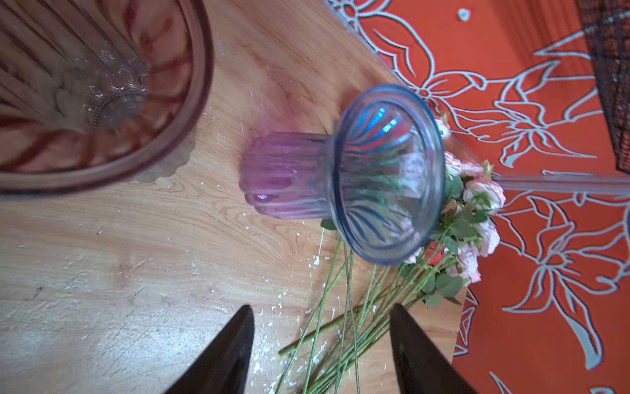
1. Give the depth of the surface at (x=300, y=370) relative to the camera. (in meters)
0.360m
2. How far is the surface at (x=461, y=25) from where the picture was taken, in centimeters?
33.9cm
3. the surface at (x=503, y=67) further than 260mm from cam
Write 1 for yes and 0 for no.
1
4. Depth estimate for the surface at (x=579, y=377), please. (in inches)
19.4in
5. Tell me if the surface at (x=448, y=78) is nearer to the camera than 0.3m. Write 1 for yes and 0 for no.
0
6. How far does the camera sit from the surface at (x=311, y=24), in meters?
0.341m
